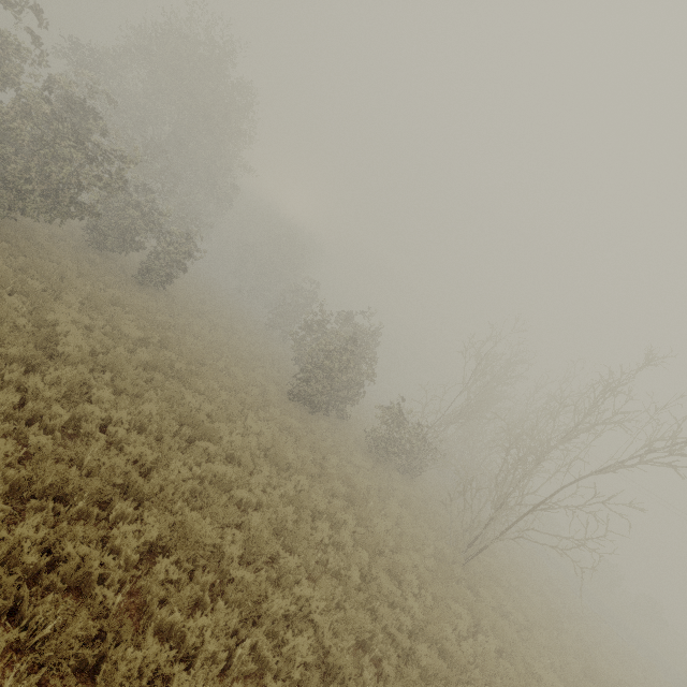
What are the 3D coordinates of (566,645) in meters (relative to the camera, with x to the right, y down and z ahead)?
(8.90, 12.08, 13.73)

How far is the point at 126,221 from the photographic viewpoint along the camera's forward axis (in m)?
17.6

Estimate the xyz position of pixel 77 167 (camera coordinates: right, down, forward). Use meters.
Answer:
(-10.07, -6.65, 13.02)

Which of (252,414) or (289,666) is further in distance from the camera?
(252,414)

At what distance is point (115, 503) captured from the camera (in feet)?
19.1

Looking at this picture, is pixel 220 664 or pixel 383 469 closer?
pixel 220 664

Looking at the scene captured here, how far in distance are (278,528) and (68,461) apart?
4689 millimetres

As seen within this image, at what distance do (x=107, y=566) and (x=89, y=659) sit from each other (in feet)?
4.57

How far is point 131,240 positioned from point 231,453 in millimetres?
14950

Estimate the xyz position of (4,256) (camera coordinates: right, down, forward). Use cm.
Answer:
(-1111, -287, 1127)

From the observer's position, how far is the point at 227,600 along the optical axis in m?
5.65

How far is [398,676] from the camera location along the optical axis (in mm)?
6324

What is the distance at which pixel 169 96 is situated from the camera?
24.6 metres

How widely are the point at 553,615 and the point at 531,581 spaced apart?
3.07m

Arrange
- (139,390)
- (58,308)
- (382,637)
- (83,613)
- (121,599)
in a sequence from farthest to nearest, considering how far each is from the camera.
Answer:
(58,308) → (139,390) → (382,637) → (121,599) → (83,613)

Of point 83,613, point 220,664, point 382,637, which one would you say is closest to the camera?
point 83,613

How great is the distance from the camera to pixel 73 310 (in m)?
10.3

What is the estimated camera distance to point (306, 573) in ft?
24.8

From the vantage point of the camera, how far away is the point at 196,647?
186 inches

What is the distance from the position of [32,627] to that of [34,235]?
16.1 m

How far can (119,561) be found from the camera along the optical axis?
199 inches

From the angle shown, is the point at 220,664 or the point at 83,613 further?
the point at 220,664
